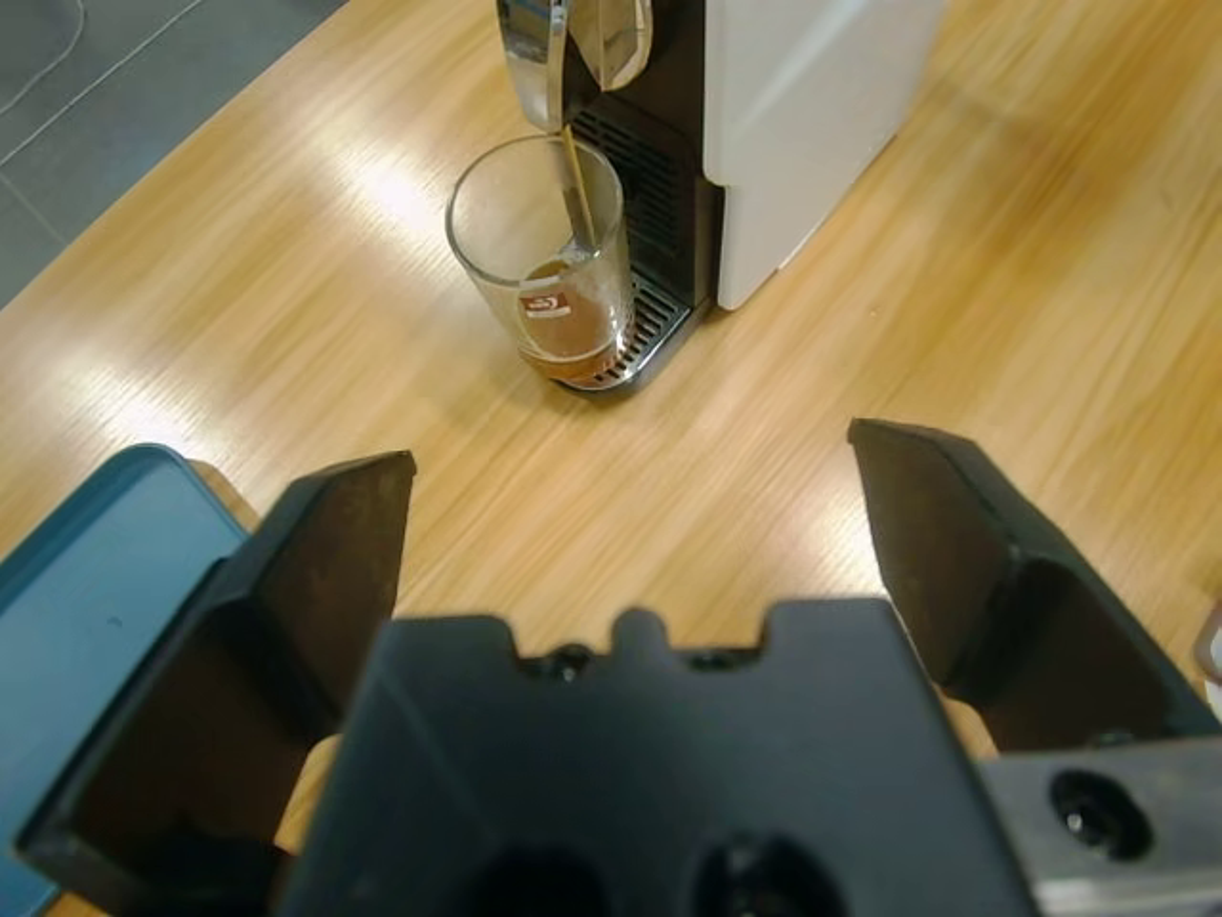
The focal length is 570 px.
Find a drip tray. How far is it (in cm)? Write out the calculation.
Location: (663, 323)
Endpoints: (604, 391), (667, 295)
Apparent size = √((667 - 604)² + (391 - 295)²) = 115 px
Actual size ≈ 6.2 cm
Depth = focal length · actual size / apparent size = 570 · 6.2 / 115 = 30.7 cm
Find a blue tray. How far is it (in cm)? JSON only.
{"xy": [100, 577], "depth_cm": 31.2}
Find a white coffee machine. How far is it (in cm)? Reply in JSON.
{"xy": [736, 113], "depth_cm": 19.4}
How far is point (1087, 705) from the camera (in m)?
0.067
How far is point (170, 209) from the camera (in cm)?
39.2
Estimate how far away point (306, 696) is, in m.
0.082
